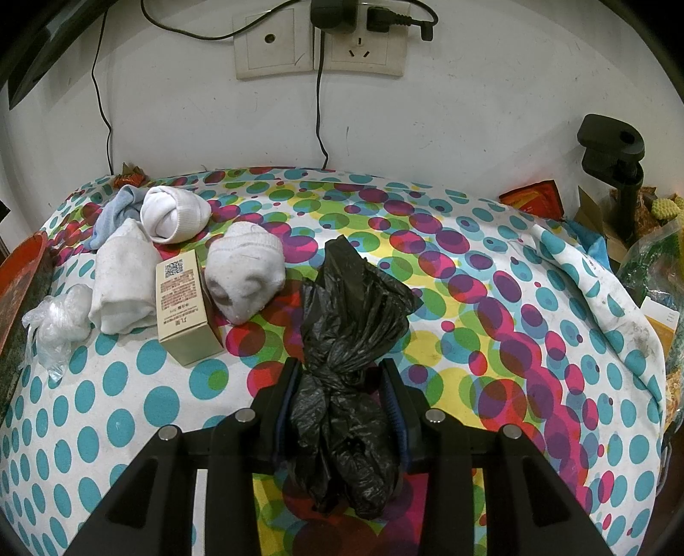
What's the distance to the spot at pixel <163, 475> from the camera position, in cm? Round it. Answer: 4
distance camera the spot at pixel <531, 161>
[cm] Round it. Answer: 22
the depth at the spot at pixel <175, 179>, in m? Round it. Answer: 0.29
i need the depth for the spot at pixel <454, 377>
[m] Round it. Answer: 0.12
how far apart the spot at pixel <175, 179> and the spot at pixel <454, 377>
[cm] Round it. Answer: 38
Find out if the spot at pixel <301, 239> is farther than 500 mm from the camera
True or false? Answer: false
